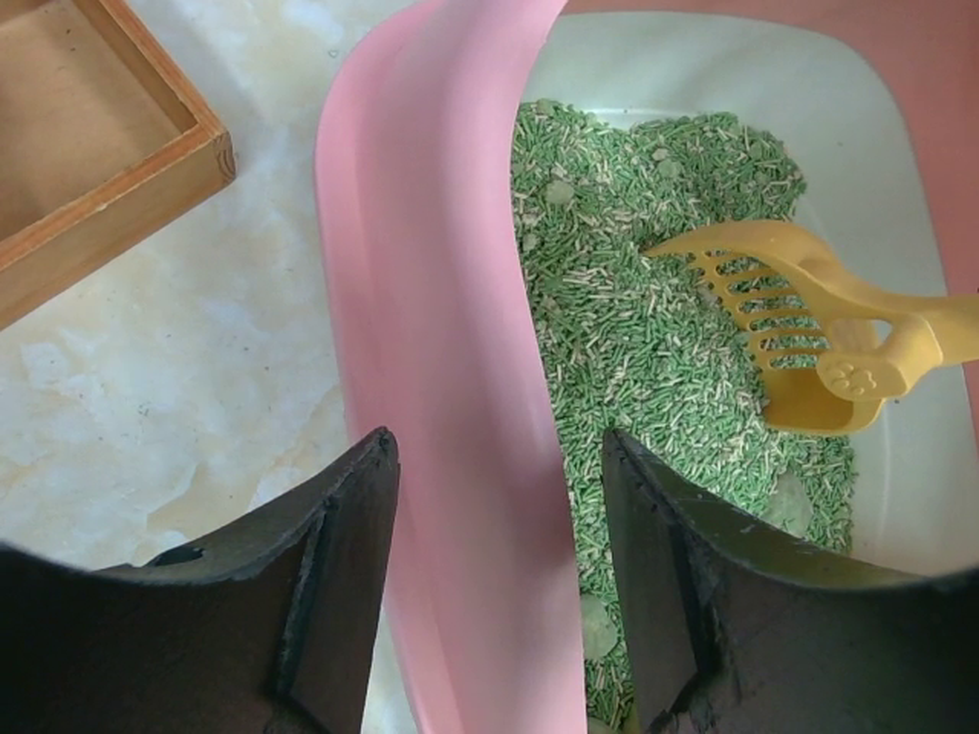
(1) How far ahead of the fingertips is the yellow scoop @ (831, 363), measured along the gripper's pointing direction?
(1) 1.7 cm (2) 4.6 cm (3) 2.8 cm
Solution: 2
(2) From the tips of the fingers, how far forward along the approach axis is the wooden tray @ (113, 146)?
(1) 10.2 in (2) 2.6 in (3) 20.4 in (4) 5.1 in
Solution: 4
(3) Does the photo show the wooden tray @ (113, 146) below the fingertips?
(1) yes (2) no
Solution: 2
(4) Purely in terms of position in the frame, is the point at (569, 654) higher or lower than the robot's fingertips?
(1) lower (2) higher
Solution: 1
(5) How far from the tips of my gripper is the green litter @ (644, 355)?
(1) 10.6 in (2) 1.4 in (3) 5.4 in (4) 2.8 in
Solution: 3
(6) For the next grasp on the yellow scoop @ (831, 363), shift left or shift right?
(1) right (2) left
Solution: 1
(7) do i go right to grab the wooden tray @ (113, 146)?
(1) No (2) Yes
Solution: 1
